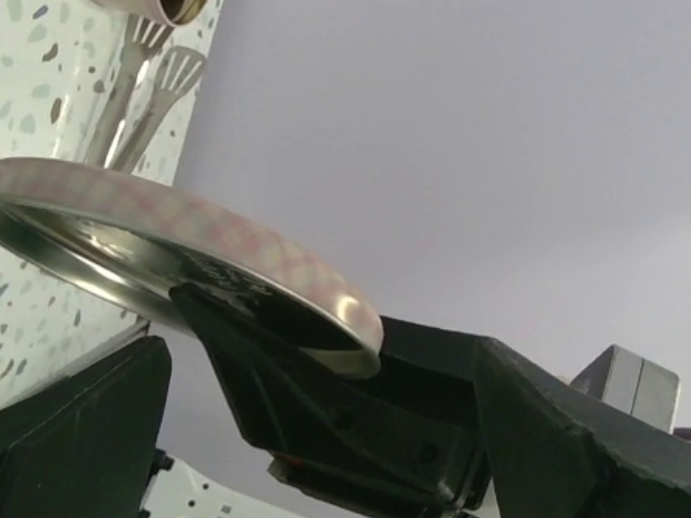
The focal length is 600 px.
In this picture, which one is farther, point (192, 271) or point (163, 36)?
point (163, 36)

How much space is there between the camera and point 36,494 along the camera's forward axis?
0.084m

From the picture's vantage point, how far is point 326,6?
74.7cm

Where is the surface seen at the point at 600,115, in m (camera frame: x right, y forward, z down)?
(0.307, 0.714, -0.173)

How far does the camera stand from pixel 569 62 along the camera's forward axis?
2.368 feet

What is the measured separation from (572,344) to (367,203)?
317mm

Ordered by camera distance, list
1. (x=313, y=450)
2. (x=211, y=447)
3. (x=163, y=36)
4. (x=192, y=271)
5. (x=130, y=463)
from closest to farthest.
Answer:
(x=130, y=463) → (x=192, y=271) → (x=313, y=450) → (x=163, y=36) → (x=211, y=447)

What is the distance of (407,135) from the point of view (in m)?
0.761

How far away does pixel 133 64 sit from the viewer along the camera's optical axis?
0.530m

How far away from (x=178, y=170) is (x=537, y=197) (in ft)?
1.515

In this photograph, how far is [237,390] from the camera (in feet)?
0.814

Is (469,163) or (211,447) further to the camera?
(211,447)

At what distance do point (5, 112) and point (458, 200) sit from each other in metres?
0.512

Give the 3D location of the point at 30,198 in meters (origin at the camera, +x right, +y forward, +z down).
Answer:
(-0.072, 0.137, -0.014)

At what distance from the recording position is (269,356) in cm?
22.0

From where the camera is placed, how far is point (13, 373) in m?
0.541

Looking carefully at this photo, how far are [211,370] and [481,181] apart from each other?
45.1 cm

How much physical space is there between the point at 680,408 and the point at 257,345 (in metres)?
0.723

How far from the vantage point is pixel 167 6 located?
0.510 m

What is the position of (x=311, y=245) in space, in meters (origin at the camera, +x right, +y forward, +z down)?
(-0.045, 0.799, -0.019)

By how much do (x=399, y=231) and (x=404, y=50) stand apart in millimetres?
227

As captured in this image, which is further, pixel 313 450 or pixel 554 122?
pixel 554 122

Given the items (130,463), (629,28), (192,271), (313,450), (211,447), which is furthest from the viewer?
(211,447)
